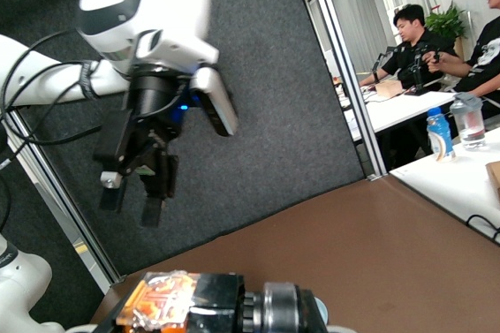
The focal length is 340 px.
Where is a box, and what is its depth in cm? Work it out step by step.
Pixel: (389, 88)
Edges: (376, 92), (401, 86)
Size in pixels = √((401 - 376)² + (92 - 86)²) = 26 px
True size ≈ 19.9 cm
Distance = focal length × true size / size in pixels = 340 × 19.9 / 26 = 260.2 cm
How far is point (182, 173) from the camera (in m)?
1.380
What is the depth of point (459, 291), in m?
0.691
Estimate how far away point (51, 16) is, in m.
1.196
